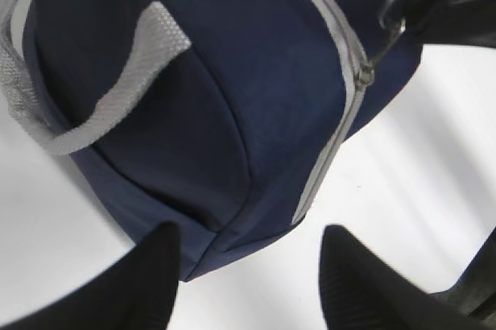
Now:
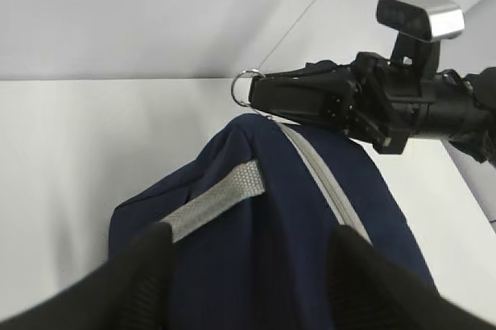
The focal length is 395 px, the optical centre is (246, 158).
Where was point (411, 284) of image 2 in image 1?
on the gripper
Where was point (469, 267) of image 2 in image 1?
[459, 51]
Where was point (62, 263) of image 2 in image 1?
[4, 121]
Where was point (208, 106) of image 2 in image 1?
out of view
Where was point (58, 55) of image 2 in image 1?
out of view
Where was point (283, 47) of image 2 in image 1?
out of view
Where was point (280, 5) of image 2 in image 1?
out of view
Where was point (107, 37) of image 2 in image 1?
out of view
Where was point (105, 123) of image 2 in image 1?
out of view
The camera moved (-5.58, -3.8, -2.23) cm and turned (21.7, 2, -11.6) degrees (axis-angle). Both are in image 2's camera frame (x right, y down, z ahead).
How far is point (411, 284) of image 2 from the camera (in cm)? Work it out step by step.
In image 1: it moves with the camera, so can't triangulate
Depth by eye: about 8.5 cm
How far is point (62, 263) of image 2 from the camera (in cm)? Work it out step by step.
In image 1: (4, 121)
Lens distortion: small
With the camera's turn undone = (4, 121) rotated by (-21.7, -2, 11.6) degrees = (-21, 221)
Shift in x = -21 - 62 = -83 px
Pixels from centre = -21 - 246 = -267 px
Depth = (focal length * move right - pixels from centre * move ahead) / shift = (395 * (-5.58) - (-267) * (-2.23)) / (-83) = (-2204.1 - 595.41) / (-83) = -2799.51 / (-83) = 33.7 cm
